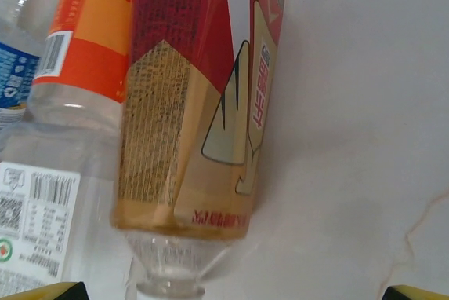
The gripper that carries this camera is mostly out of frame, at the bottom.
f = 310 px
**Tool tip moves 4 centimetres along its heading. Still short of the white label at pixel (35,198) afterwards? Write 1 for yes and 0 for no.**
1

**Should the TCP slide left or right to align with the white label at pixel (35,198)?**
Left

